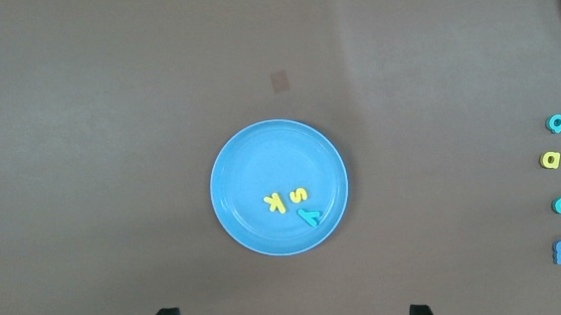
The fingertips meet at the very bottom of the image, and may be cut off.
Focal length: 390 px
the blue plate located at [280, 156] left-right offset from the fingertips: 5 cm left
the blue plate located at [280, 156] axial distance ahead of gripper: 41 cm
